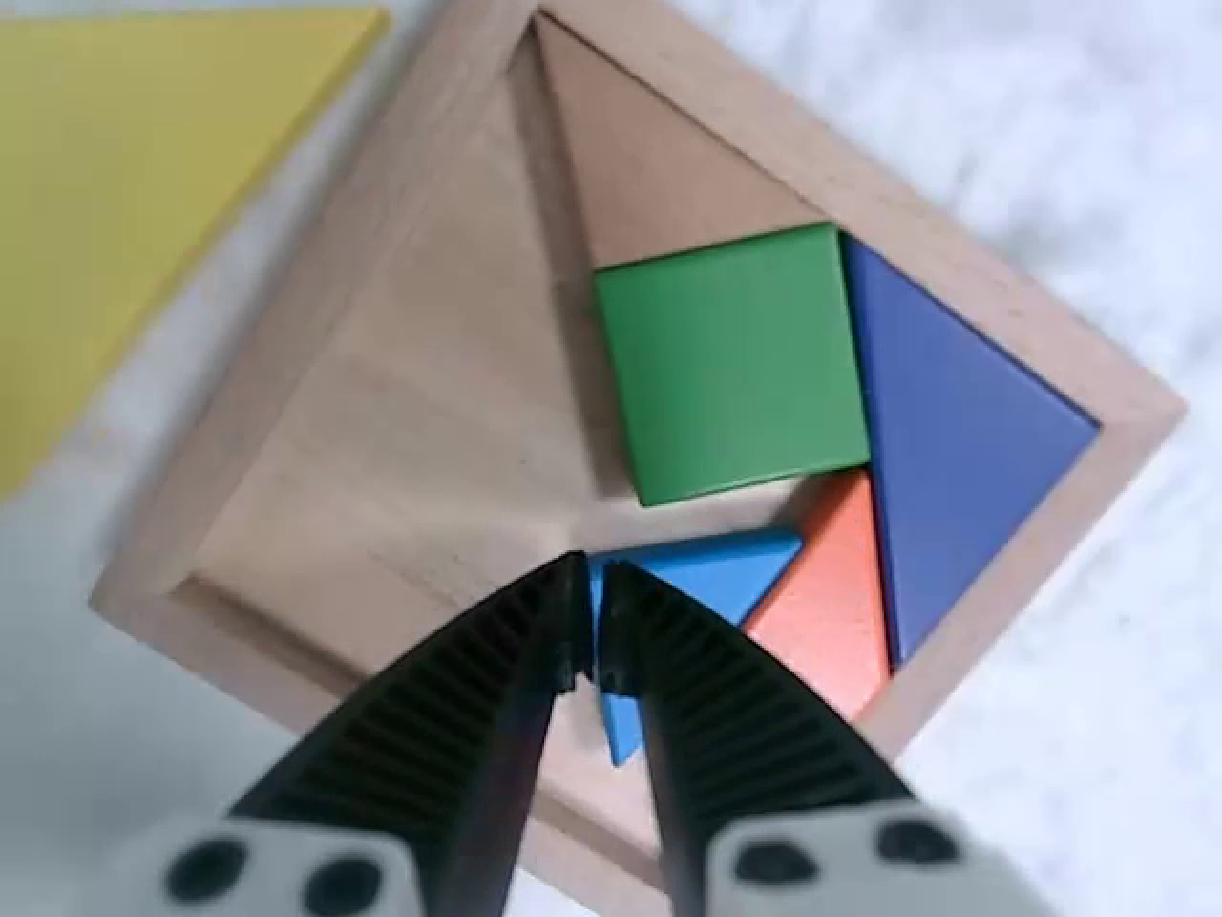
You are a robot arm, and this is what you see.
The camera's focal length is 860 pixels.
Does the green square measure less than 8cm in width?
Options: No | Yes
Yes
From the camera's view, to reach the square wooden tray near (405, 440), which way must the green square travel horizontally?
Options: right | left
left
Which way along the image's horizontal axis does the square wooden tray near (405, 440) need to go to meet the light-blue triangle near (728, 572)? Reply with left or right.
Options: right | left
right
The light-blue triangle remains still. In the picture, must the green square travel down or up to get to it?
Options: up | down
down
